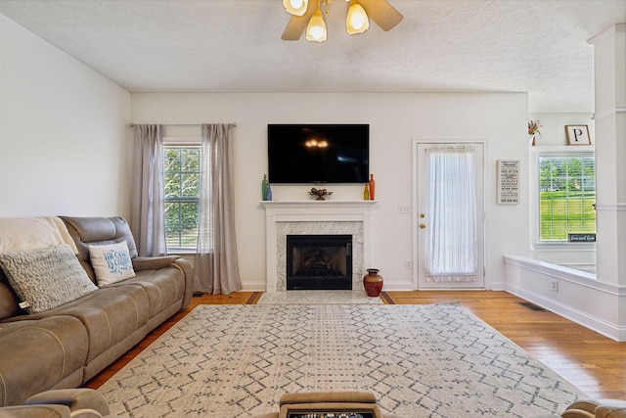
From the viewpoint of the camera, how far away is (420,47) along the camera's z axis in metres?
3.15

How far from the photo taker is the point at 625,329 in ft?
9.05

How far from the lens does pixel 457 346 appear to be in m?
2.62

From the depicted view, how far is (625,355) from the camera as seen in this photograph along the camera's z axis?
2.47 metres

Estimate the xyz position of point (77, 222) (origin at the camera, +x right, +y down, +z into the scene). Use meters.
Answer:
(-2.22, 0.13, 2.93)

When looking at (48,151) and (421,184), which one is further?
(421,184)

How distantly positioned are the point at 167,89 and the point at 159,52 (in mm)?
1113

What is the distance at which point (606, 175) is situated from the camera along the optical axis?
2.95 metres

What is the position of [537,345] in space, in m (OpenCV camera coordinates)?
(1.92, 1.16, 2.66)

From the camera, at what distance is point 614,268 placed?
285cm

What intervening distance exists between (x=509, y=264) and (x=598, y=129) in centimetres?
202

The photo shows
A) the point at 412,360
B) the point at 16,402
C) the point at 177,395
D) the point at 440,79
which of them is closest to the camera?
the point at 16,402

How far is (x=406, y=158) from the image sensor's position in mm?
4445

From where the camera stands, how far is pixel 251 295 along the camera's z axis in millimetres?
4188

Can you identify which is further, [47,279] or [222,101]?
[222,101]

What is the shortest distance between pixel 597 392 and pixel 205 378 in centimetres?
255

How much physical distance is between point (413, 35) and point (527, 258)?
3211 millimetres

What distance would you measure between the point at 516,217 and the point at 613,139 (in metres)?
1.73

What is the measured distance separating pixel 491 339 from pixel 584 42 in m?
3.03

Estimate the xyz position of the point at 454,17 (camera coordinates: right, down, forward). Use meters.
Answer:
(1.20, -1.63, 2.64)

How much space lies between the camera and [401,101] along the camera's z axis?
4.43 metres

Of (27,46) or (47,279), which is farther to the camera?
(27,46)

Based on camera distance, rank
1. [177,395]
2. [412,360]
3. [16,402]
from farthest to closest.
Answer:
[412,360] > [177,395] > [16,402]
